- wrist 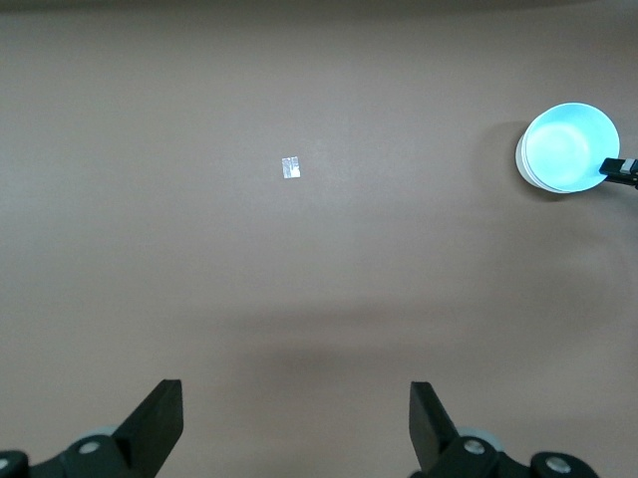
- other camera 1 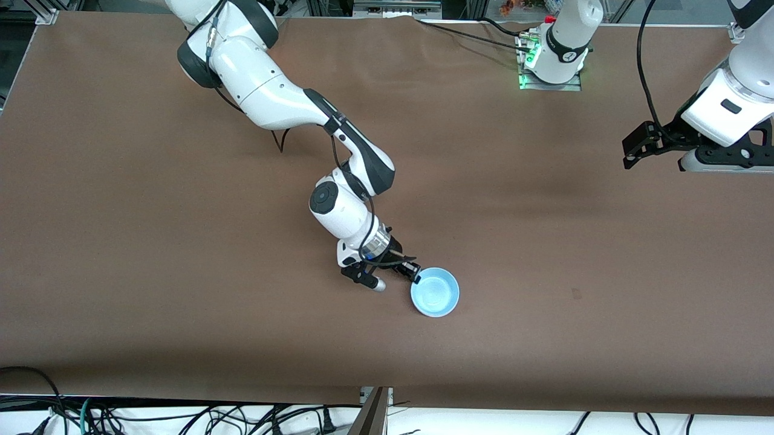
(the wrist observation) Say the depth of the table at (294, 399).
599mm
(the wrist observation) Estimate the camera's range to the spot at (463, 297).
582mm
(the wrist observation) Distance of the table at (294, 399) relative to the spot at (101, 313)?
331mm
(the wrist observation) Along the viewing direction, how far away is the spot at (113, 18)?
573mm
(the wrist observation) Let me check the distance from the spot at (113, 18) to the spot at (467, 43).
527mm
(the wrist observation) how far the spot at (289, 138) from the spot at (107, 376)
470mm
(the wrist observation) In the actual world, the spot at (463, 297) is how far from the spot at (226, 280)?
359mm
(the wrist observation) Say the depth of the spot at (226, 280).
591mm
